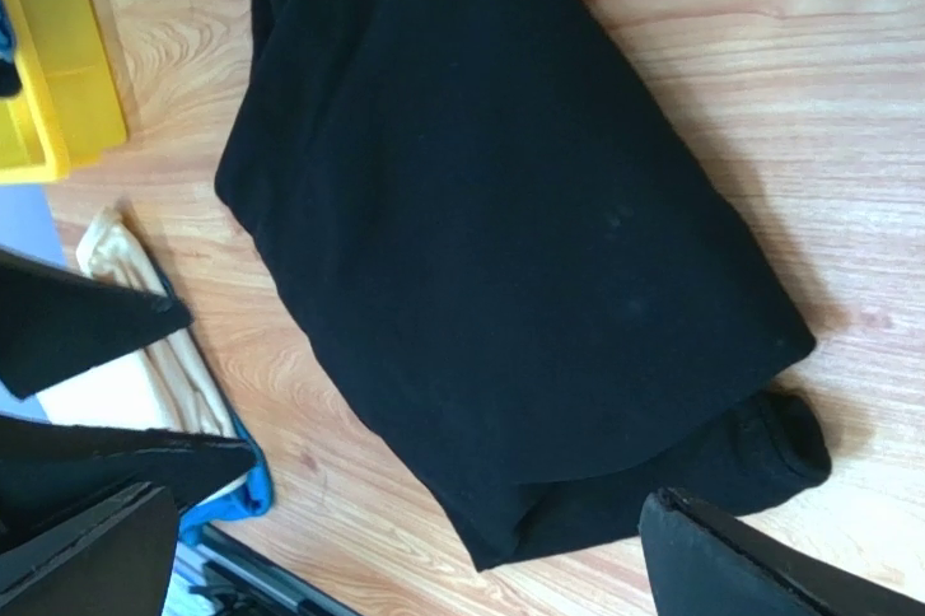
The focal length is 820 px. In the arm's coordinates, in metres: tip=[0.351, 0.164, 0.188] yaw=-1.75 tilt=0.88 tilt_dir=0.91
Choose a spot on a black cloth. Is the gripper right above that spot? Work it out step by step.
Black cloth: at (546, 313)
Spot straight below the gripper: (823, 256)
Gap right in the image ≈ -0.082 m
Gap up in the image ≈ -0.035 m
Image right, in the arm's axes = (cos(yaw), sin(yaw)) = (cos(-1.75), sin(-1.75)) = (-0.178, -0.984)
Image up, in the arm's axes = (-sin(yaw), cos(yaw)) = (0.984, -0.178)
Move = gap right × image right + gap up × image up = -0.082 × (-0.178, -0.984) + (-0.035) × (0.984, -0.178) = (-0.020, 0.087) m
New position = tip + move = (0.351, 0.164) + (-0.020, 0.087) = (0.331, 0.251) m
Length of the move = √((-0.020)² + 0.087²) = 0.089 m
Lined up (within 0.02 m)? 0.089 ≥ 0.02, so no
